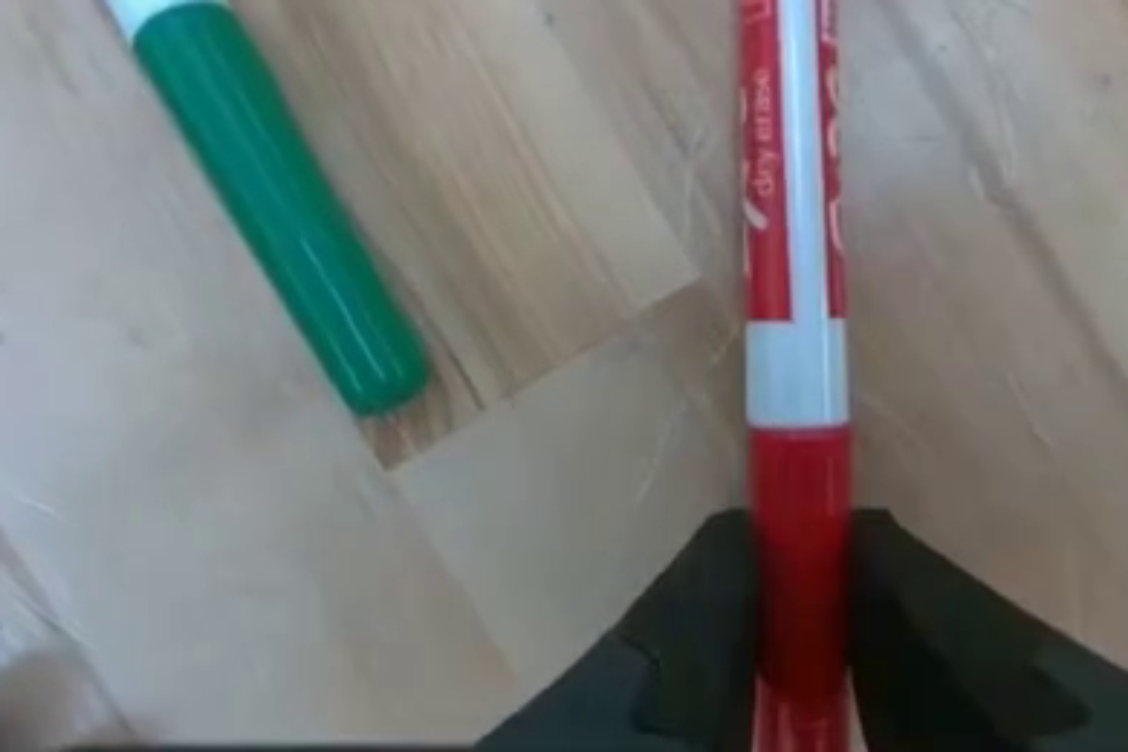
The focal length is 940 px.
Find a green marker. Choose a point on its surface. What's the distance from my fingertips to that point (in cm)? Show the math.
Where the fingertips would meet: at (795, 539), depth ~ 10.9 cm
Green marker: at (253, 131), depth ~ 9.4 cm
Forward = object depth - fingertip depth = 9.4 - 10.9 = -1.5 cm
Right of the fingertips ~ -5.6 cm
Down from the fingertips ~ -4.4 cm
Distance = sqrt(forward**2 + right**2 + down**2) = sqrt((-1.5)**2 + (-5.6)**2 + (-4.4)**2) = 7.3 cm
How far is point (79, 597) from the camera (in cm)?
10.7
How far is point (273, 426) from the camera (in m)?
0.105
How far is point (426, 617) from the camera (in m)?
0.106
